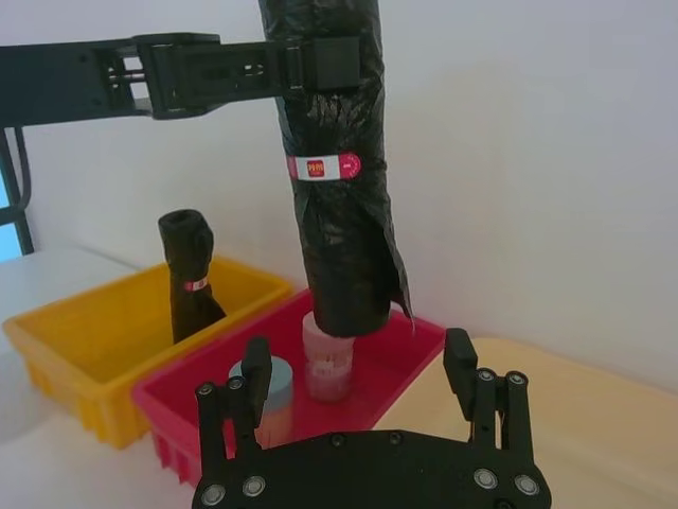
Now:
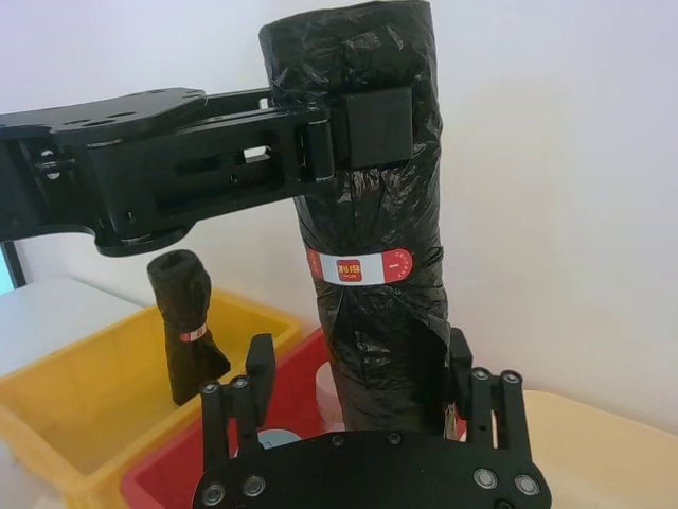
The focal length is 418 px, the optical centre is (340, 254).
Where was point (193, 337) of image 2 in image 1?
[195, 287]
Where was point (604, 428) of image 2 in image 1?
[549, 370]
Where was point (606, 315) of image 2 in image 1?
[554, 272]
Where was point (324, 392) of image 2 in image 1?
[309, 332]
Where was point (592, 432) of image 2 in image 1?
[539, 373]
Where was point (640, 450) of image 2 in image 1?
[577, 387]
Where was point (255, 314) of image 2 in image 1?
[251, 275]
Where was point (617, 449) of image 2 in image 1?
[559, 387]
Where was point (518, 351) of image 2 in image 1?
[481, 306]
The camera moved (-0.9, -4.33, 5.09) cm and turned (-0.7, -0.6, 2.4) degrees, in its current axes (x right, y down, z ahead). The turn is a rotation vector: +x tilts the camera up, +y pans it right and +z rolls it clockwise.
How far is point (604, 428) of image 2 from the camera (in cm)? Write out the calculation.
In image 1: (549, 370)
Lens distortion: small
Corrected for the turn = (549, 370) rotated by (0.7, 0.6, -2.4) degrees = (558, 356)
Disparity in y = 356 − 428 = -72 px
Pixels from centre = 356 − 254 = 102 px
Depth = (focal length × move down − pixels from centre × move ahead) ÷ disparity = (418 × (-4.33) − 102 × 5.09) ÷ (-72) = (-1809.94 − 519.18) ÷ (-72) = -2329.12 ÷ (-72) = 32.3 cm
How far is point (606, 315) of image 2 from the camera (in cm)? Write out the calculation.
In image 1: (554, 272)
Lens distortion: small
Corrected for the turn = (554, 272) rotated by (0.7, 0.6, -2.4) degrees = (560, 258)
Disparity in y = 258 − 315 = -57 px
Pixels from centre = 258 − 254 = 4 px
Depth = (focal length × move down − pixels from centre × move ahead) ÷ disparity = (418 × (-4.33) − 4 × 5.09) ÷ (-57) = (-1809.94 − 20.36) ÷ (-57) = -1830.3 ÷ (-57) = 32.1 cm
